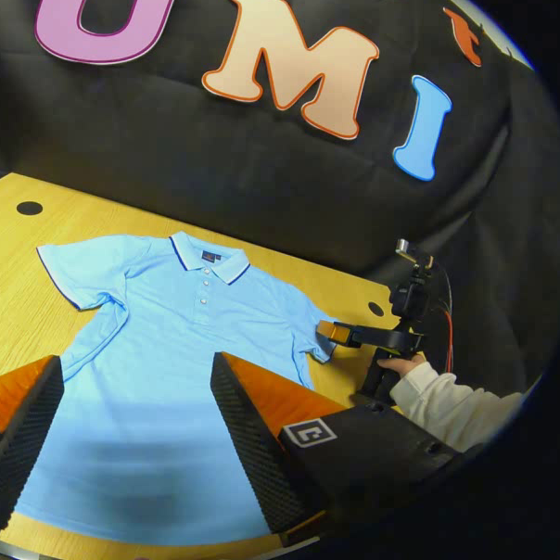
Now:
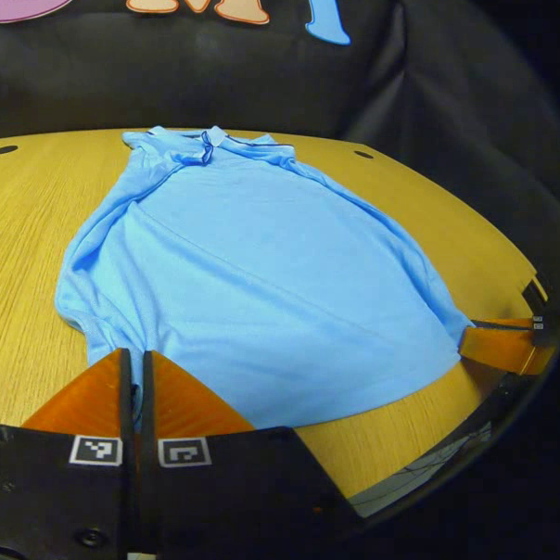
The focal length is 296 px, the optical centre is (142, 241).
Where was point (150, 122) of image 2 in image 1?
[184, 217]
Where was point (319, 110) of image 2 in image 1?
[361, 245]
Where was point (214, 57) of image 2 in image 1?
[277, 168]
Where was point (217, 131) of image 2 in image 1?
[240, 258]
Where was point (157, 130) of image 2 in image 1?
[181, 240]
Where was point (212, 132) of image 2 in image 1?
[235, 259]
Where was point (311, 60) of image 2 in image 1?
[380, 193]
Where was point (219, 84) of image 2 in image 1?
[269, 198]
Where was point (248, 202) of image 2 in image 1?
[200, 395]
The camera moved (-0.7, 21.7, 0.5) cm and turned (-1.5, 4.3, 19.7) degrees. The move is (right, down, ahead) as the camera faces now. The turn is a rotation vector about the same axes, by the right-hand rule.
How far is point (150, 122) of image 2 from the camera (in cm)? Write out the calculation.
Match in image 1: (184, 217)
Lens distortion: too large to triangulate
Depth ≈ 63.7 cm
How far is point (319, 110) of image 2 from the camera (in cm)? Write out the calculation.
Match in image 1: (361, 245)
Lens distortion: too large to triangulate
Depth ≈ 61.7 cm
